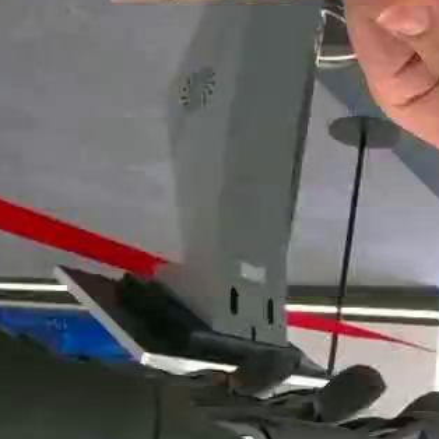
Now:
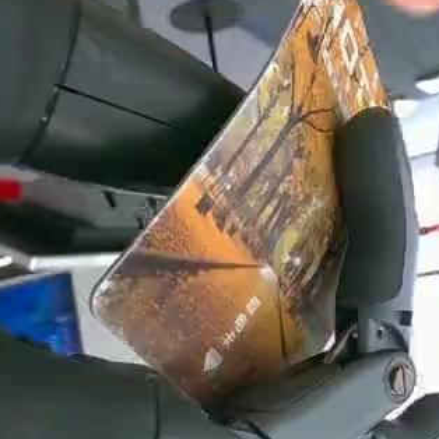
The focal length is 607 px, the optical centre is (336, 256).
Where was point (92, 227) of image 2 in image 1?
[209, 329]
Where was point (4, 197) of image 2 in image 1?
[136, 272]
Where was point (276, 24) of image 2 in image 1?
[425, 156]
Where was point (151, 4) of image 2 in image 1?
[318, 112]
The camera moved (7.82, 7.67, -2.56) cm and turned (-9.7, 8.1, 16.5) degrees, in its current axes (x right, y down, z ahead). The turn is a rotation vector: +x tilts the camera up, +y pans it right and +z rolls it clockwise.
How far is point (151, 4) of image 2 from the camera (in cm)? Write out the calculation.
Same point in image 1: (318, 112)
Lens distortion: small
Corrected for the turn = (318, 112) rotated by (9.7, -8.1, -16.5) degrees = (170, 20)
Parallax in x = 170 − 151 = 19 px
Pixels from centre = 170 − 336 = -166 px
Depth = (focal length × move right − pixels from centre × move ahead) / parallax = (607 × 7.82 − (-166) × (-2.56)) / 19 = (4746.74 − 424.96) / 19 = 4321.78 / 19 = 227.5 cm
